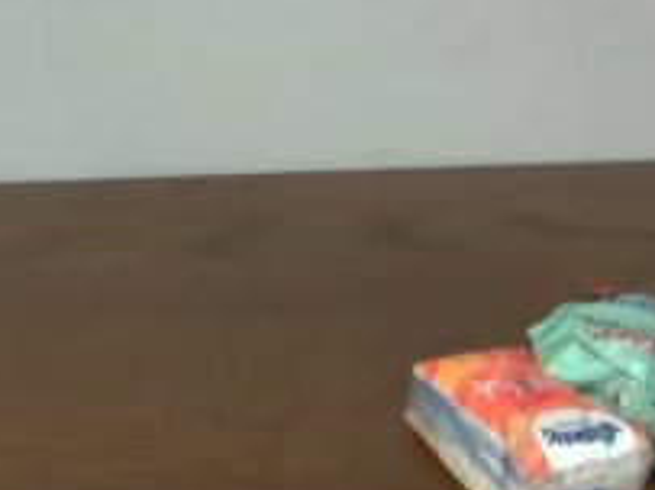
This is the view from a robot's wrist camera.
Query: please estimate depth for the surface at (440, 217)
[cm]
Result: approx. 56.8 centimetres
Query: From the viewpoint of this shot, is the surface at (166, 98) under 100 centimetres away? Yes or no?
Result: yes
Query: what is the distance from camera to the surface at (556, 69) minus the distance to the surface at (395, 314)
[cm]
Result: approx. 13.1 centimetres
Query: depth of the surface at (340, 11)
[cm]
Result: approx. 58.0 centimetres
